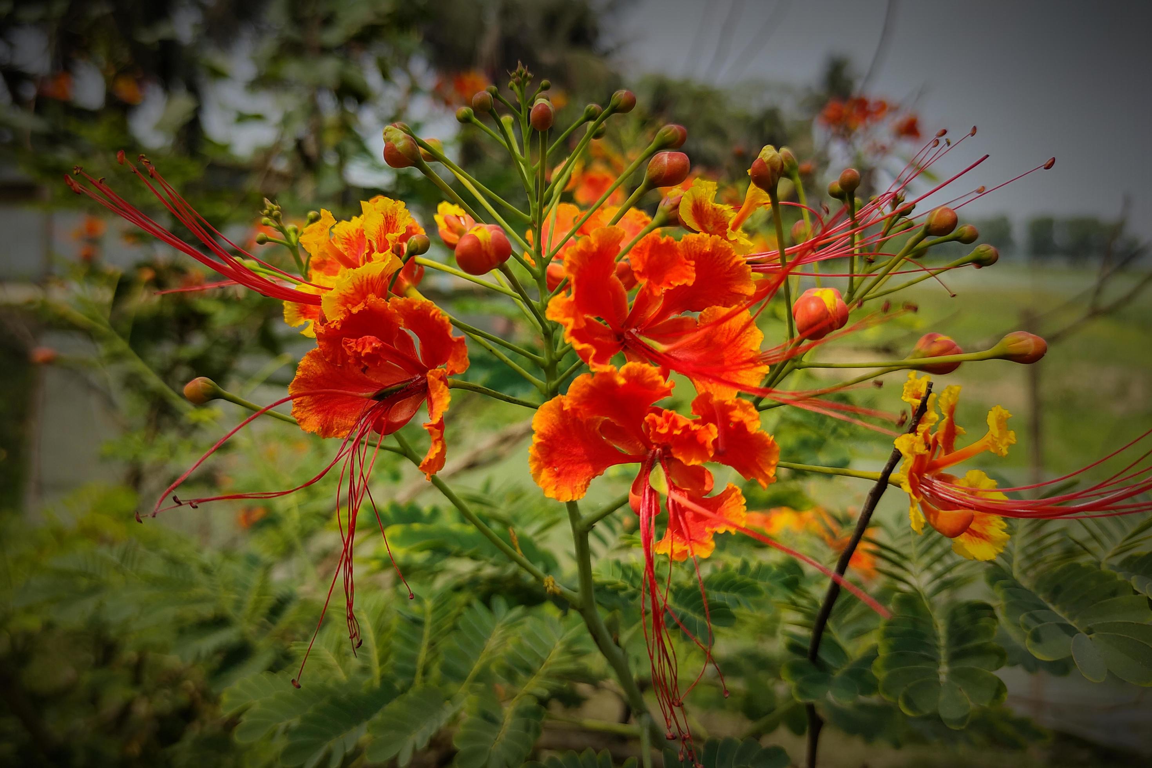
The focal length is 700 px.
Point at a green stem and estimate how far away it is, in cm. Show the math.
Pixel: (599, 627)
Edge pixels: (567, 503), (657, 738)
Apparent span = √((657 − 567)² + (738 − 503)²) = 252 px
Actual span ≈ 5.7 cm
Distance from the camera = focal length × actual span ÷ apparent span = 700 × 5.7 ÷ 252 = 15.8 cm
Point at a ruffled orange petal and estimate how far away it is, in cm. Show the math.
Pixel: (568, 450)
Edge pixels: (553, 397), (582, 497)
Apparent span = √((582 − 553)² + (497 − 397)²) = 104 px
Actual span ≈ 2.0 cm
Distance from the camera = focal length × actual span ÷ apparent span = 700 × 2.0 ÷ 104 = 13.5 cm
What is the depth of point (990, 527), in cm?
14.3
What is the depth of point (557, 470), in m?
0.134
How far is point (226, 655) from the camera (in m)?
0.215
